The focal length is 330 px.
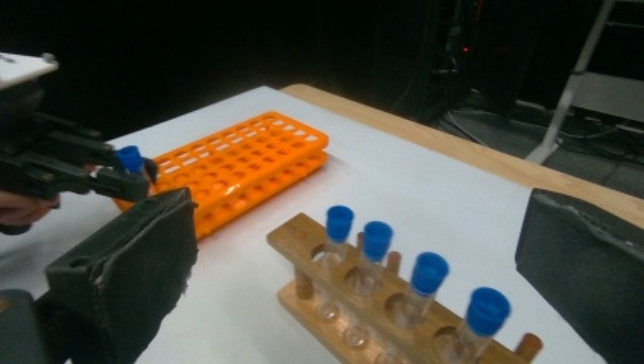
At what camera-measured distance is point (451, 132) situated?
5.886 ft

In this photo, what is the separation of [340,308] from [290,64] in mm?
1591

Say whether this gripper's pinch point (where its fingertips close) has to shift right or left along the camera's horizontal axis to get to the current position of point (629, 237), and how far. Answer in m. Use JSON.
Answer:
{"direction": "right", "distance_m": 0.052}

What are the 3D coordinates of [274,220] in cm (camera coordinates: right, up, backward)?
(-5.3, -4.4, -37.4)

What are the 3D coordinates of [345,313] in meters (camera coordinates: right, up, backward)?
(0.019, -0.105, -0.262)

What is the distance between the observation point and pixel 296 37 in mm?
1654

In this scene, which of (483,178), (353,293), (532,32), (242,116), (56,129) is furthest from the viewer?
(532,32)

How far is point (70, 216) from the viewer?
39.1cm

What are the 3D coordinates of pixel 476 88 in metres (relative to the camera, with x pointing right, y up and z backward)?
(1.011, 0.607, -2.149)

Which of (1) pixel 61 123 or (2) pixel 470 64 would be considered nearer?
(1) pixel 61 123

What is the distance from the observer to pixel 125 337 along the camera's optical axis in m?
0.062

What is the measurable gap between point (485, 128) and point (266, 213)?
177.6cm

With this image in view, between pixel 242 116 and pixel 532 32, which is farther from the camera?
pixel 532 32

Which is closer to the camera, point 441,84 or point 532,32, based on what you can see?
point 532,32

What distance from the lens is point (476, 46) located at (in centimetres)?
194.6

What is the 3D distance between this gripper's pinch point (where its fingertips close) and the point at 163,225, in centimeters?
5.9

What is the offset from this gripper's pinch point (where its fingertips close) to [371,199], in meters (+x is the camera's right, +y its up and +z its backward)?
(0.051, -0.015, -0.285)

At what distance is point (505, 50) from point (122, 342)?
197.4 centimetres

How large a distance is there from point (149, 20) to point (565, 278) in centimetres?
124.1

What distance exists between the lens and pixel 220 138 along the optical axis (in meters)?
0.430

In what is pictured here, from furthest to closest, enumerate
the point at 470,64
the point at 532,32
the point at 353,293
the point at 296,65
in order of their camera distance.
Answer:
the point at 470,64
the point at 296,65
the point at 532,32
the point at 353,293

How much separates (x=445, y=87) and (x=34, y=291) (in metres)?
1.938

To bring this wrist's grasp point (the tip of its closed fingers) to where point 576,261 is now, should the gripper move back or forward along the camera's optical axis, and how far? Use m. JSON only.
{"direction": "back", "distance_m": 0.041}

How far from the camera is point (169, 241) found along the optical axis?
0.248 ft

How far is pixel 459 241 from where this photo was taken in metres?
0.338

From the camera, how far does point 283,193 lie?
411 mm

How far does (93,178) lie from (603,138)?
7.103ft
